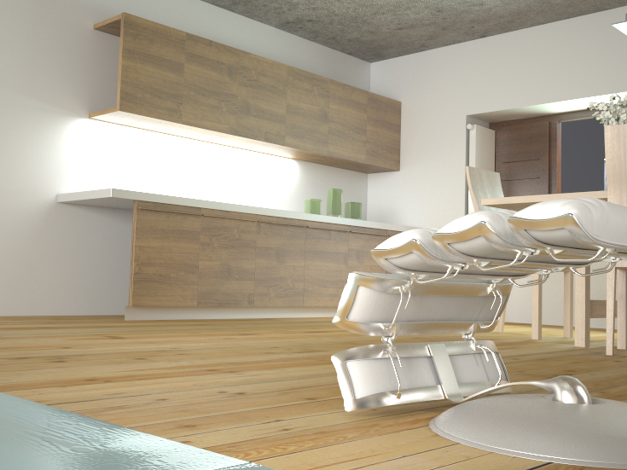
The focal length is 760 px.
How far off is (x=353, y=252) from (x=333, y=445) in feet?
16.2

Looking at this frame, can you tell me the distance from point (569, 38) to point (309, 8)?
2.09 metres

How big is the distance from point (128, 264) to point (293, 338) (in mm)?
2073

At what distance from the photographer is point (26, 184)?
4.78m

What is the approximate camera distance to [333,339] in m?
3.73

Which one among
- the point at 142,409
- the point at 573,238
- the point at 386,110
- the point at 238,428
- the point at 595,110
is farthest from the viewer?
the point at 386,110

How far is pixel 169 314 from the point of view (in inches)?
193

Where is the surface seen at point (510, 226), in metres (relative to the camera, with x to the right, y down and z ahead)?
(0.33, -0.01, 1.30)

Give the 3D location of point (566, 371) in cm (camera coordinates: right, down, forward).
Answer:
(87, 47, 263)

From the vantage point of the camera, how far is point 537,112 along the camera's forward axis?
6.51 meters

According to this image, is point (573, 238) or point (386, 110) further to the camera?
point (386, 110)

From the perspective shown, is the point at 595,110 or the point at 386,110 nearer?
the point at 595,110

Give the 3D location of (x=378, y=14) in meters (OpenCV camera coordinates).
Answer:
(0.52, -1.78, 6.10)

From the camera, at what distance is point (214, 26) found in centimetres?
598

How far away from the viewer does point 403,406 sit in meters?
1.74

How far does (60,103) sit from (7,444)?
13.6 feet

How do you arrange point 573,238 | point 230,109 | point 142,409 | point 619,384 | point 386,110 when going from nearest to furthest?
point 573,238, point 142,409, point 619,384, point 230,109, point 386,110

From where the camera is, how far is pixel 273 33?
21.2 ft

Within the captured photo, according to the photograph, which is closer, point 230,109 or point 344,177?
point 230,109

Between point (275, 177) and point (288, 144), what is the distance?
0.50m

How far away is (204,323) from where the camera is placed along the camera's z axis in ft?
15.1

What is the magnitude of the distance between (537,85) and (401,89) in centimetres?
137

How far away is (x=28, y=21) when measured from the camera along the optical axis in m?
4.81
